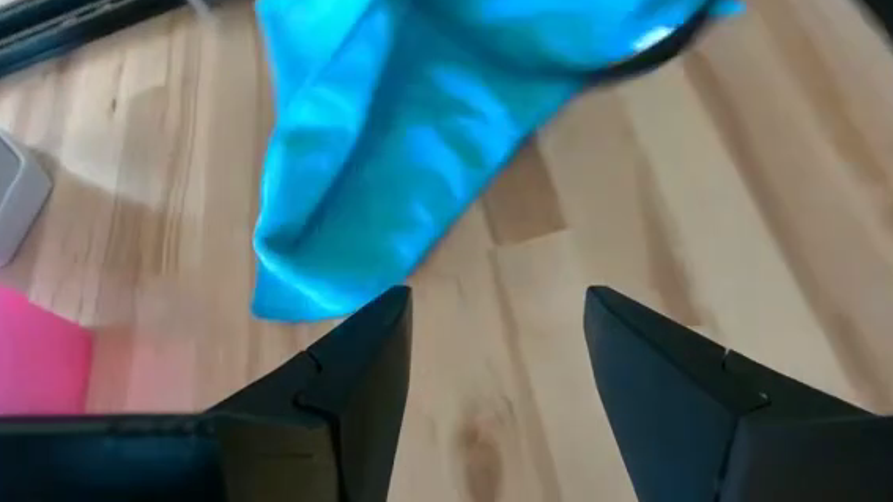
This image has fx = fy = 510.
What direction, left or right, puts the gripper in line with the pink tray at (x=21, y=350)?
left
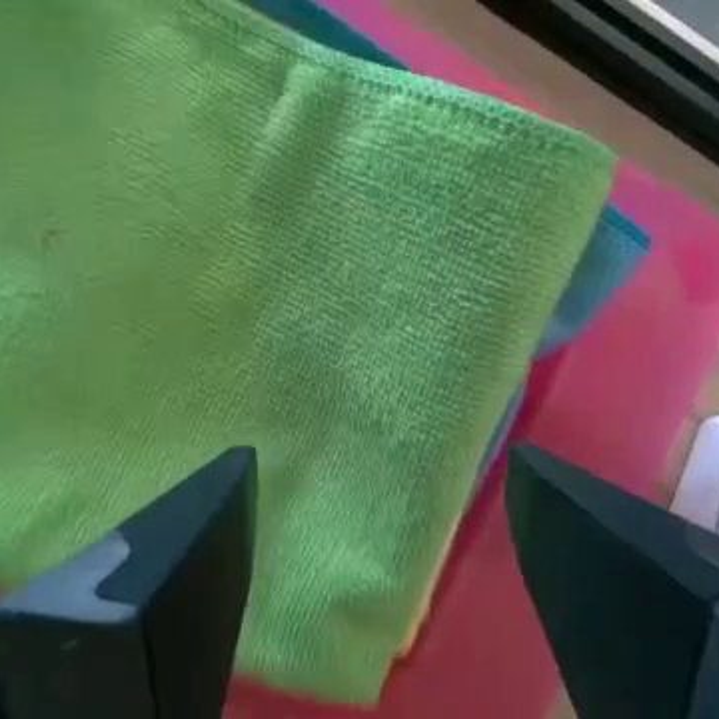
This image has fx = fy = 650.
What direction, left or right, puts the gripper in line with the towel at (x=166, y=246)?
left
